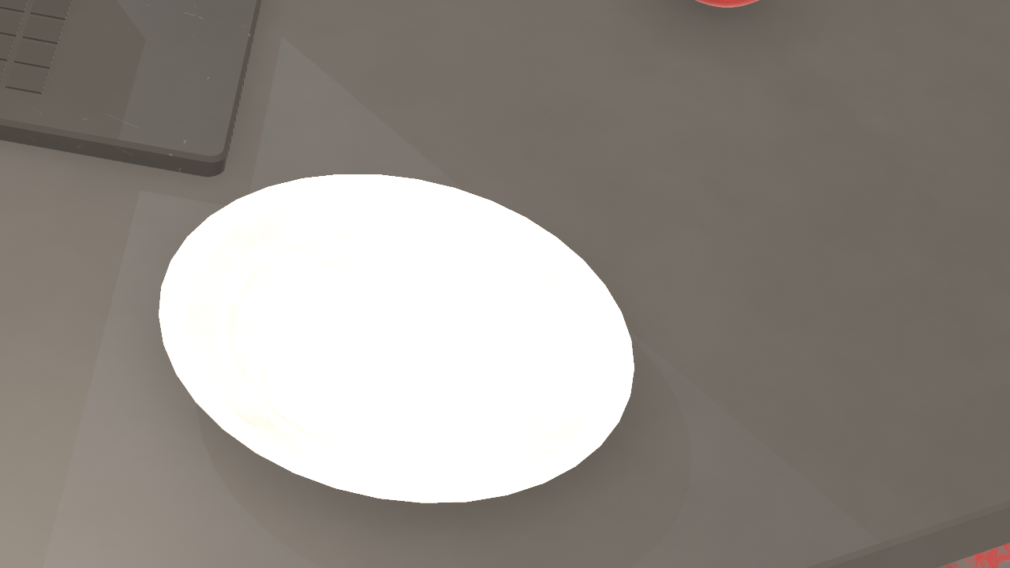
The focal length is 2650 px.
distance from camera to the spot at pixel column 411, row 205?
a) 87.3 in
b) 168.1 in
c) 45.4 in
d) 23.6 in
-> c
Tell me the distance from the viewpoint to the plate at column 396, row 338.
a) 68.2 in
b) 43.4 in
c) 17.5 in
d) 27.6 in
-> b
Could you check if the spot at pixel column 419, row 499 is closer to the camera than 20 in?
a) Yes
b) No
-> b
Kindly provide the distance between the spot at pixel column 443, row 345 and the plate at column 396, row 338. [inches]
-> 0.8 in
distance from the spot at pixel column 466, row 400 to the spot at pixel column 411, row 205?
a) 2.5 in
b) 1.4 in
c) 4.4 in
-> c
